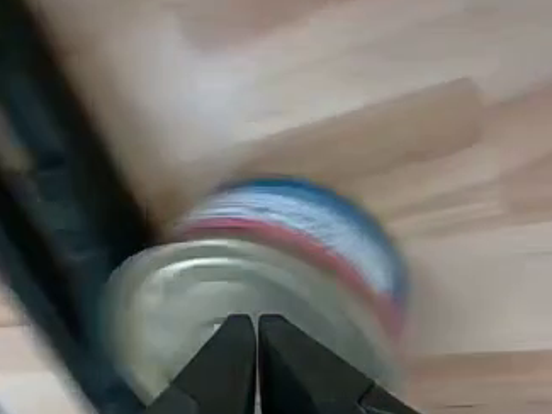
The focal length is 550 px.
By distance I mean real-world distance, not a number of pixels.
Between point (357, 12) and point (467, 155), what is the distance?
0.047m

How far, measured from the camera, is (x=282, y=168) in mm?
172

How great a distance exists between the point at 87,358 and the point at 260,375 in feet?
0.495

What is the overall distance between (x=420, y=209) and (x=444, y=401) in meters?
0.079

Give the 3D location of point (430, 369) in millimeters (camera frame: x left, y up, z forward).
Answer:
(-53, -56, 194)

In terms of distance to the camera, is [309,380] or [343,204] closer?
[309,380]

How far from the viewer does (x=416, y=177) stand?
0.160 m

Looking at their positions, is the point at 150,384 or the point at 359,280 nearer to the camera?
the point at 359,280

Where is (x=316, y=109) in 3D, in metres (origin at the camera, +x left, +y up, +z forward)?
(-0.011, 0.027, 0.159)

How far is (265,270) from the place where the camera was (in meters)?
0.141

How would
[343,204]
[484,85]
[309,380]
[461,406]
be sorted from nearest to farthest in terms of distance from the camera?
1. [309,380]
2. [484,85]
3. [343,204]
4. [461,406]

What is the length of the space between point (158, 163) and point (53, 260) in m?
0.058

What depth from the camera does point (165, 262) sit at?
5.92 inches

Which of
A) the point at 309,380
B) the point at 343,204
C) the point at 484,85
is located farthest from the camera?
the point at 343,204

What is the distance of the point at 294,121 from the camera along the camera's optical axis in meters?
0.163

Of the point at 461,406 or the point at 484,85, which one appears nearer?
the point at 484,85

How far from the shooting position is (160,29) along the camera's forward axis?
0.527 feet

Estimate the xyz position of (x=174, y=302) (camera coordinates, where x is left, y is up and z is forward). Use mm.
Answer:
(30, -28, 157)

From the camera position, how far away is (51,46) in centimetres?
17.4

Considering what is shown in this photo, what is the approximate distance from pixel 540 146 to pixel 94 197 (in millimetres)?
131

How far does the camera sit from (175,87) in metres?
0.169

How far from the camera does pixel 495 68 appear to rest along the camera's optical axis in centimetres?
14.0

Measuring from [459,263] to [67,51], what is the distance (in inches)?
5.46
